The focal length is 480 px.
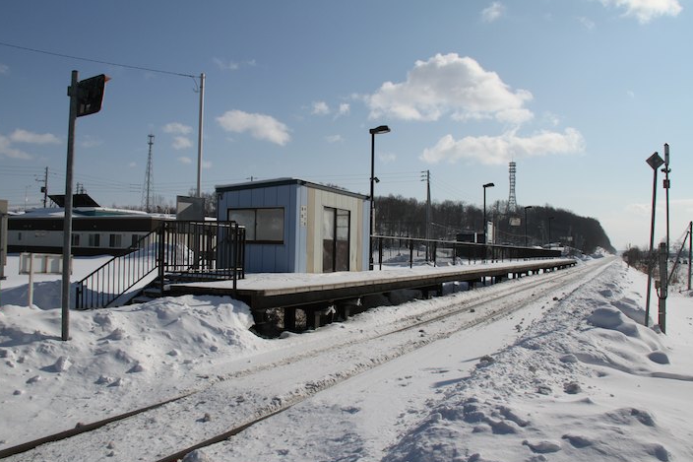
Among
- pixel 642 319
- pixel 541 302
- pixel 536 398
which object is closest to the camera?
pixel 536 398

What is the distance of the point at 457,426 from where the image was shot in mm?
3912

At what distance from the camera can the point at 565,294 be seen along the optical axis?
19803mm

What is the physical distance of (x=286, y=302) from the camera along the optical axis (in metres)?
9.54

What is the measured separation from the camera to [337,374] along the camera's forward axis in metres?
6.55

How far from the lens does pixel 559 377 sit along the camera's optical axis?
220 inches

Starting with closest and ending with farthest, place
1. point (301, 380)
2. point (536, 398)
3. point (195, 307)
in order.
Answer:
point (536, 398)
point (301, 380)
point (195, 307)

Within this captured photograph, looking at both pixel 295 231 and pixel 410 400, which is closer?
pixel 410 400

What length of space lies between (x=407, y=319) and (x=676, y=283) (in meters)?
34.7

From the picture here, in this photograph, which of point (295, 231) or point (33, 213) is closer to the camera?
point (295, 231)

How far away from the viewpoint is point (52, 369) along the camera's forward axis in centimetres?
590

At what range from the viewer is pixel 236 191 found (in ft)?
47.3

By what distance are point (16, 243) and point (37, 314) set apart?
46.1m

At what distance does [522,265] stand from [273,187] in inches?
865

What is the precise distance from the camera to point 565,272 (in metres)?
39.9

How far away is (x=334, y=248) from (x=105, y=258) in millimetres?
21654

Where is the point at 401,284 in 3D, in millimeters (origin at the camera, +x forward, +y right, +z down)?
(14113, 1611, 1574)

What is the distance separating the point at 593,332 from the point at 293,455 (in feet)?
19.7

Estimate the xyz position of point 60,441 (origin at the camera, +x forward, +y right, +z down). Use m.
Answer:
(4.32, -2.61, 1.92)

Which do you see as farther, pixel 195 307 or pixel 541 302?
pixel 541 302

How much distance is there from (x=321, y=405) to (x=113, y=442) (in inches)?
82.2

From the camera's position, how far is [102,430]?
4.57 metres

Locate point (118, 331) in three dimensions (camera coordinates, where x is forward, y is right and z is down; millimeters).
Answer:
(6923, -3329, 1467)
